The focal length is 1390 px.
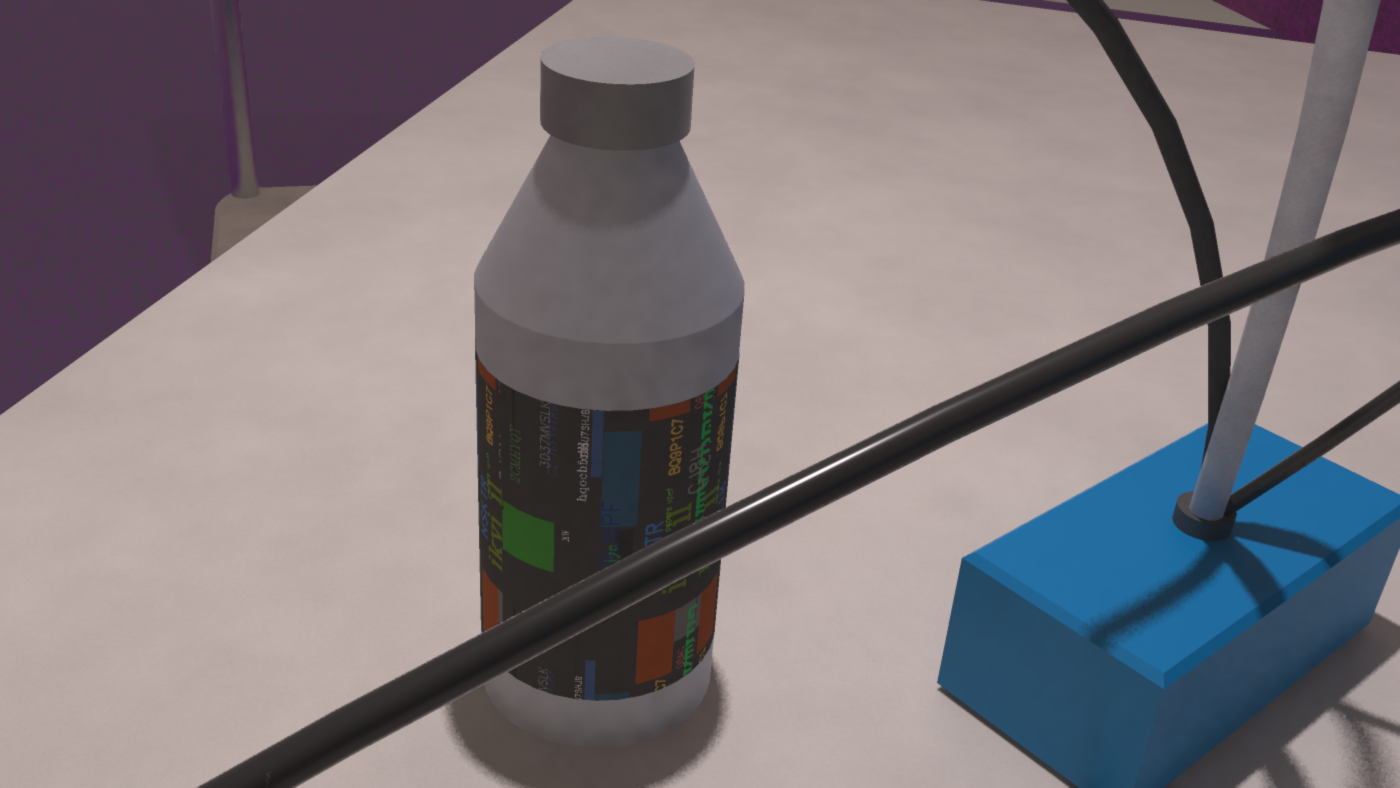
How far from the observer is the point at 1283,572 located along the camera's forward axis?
329mm

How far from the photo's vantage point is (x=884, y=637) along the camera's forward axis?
14.42 inches

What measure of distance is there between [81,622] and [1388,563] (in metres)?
0.34

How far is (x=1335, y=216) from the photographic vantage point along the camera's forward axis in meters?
0.64

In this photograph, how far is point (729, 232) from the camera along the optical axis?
584 mm

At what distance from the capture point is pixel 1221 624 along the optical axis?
1.020 feet

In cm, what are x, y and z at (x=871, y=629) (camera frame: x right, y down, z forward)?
(4.5, 6.2, 36.9)

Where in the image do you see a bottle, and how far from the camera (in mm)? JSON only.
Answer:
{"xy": [605, 391], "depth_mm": 276}

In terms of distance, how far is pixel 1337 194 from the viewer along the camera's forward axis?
66.8 centimetres

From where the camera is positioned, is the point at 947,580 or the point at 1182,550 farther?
the point at 947,580

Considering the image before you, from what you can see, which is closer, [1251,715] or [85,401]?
[1251,715]

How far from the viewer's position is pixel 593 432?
0.28m

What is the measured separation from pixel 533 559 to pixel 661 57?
109 mm

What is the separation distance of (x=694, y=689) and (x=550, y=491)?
0.07m

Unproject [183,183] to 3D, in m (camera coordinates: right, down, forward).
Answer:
(-0.969, -0.395, 2.614)

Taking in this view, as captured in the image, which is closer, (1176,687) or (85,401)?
(1176,687)

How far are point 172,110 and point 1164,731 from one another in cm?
297.6

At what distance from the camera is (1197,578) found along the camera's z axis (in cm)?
32.5
